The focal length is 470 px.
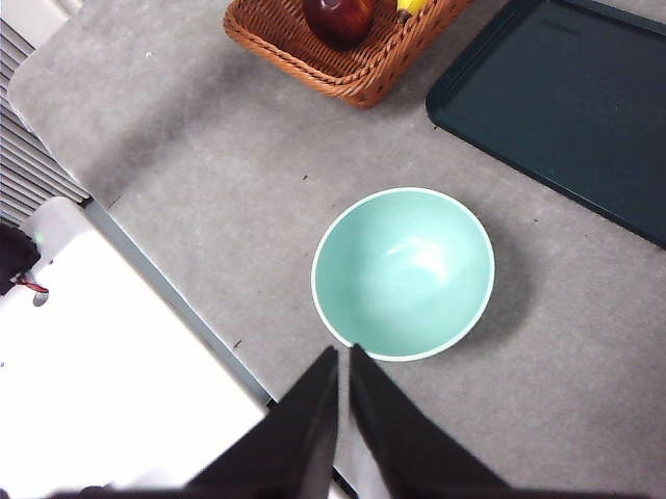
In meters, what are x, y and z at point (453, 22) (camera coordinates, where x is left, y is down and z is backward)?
(-0.105, -0.213, -0.444)

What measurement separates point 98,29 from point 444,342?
0.624 metres

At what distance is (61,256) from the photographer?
48.3 centimetres

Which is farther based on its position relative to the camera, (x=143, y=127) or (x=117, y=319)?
(x=143, y=127)

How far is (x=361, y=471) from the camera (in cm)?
10.4

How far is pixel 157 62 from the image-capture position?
1.840ft

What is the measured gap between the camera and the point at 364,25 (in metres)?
0.436

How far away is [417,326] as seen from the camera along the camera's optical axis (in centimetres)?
33.5

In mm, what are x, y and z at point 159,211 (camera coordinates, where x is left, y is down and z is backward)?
(180, -36, -466)

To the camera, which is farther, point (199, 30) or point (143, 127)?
point (199, 30)

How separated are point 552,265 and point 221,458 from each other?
307 mm

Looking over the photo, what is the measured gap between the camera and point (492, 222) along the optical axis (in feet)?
1.171

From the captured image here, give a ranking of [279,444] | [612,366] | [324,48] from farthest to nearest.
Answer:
1. [324,48]
2. [612,366]
3. [279,444]

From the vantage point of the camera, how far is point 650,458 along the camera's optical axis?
0.887 ft

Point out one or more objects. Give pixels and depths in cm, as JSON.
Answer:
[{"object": "tray", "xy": [567, 99], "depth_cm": 37.3}, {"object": "teal bowl", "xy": [405, 272], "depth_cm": 35.9}, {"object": "basket", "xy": [313, 53], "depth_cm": 47.5}, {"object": "dark red fruit", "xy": [338, 17], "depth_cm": 42.0}]

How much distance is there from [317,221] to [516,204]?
0.161 metres

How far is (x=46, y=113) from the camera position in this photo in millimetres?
590

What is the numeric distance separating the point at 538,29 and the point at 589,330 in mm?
263
